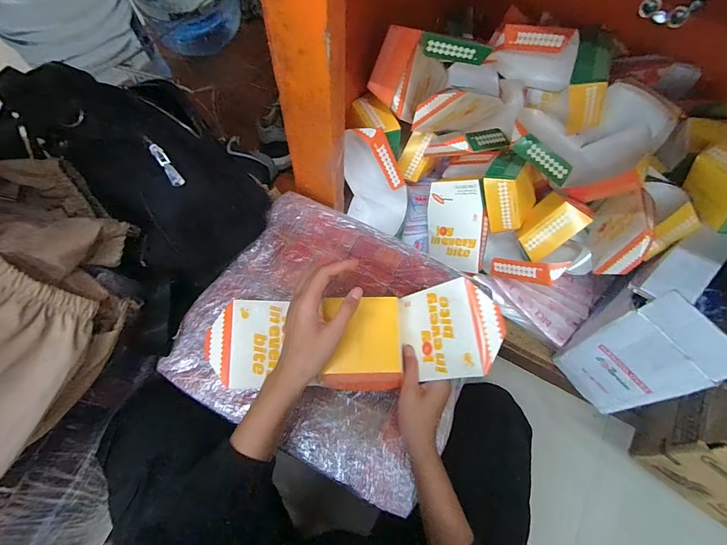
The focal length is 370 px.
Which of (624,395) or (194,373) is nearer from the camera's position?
(194,373)

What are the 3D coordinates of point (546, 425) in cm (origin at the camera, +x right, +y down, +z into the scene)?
(43.3, 36.2, 87.7)

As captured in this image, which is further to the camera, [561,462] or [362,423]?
[561,462]

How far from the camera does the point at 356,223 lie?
58.4 cm

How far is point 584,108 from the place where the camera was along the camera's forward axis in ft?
1.76

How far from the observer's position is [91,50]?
0.84 m

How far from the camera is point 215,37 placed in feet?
3.40

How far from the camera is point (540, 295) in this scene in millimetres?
717

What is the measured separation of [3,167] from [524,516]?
814 millimetres

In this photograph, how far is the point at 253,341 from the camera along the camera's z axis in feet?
1.50

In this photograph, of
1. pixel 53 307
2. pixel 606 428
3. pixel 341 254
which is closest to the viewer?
pixel 53 307

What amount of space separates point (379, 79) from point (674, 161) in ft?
1.84

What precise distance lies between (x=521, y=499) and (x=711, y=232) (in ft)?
1.67

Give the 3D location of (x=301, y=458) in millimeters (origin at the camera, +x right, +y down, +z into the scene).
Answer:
(-75, 227, 452)

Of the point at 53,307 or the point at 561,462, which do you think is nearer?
the point at 53,307

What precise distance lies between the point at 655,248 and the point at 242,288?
65.1 centimetres

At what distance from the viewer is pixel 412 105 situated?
0.59 metres

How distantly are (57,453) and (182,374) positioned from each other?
149mm

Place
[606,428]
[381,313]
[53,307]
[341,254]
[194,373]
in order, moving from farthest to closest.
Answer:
[606,428] → [341,254] → [194,373] → [381,313] → [53,307]

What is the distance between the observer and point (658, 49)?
1.00 m

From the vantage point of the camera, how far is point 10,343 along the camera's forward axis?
0.32m

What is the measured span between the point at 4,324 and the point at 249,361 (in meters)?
0.22

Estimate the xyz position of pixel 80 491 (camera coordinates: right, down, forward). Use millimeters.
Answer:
(-367, 285, 481)
